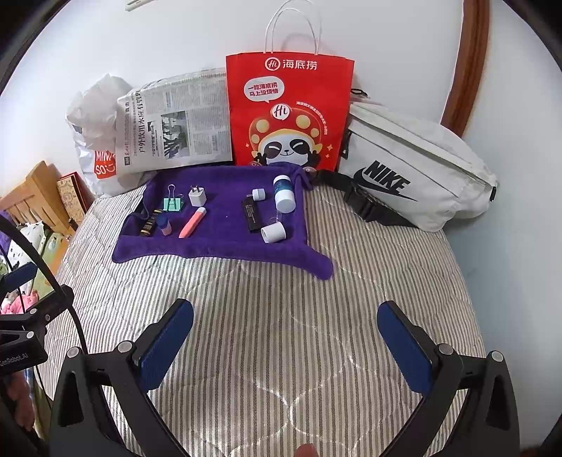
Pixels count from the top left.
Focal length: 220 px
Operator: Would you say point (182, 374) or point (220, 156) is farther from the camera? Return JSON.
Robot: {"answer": "point (220, 156)"}
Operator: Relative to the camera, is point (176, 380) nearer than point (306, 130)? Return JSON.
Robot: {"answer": true}
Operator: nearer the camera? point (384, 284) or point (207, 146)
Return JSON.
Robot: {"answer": "point (384, 284)"}
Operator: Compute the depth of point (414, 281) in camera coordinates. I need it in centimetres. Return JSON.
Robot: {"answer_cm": 31.4}
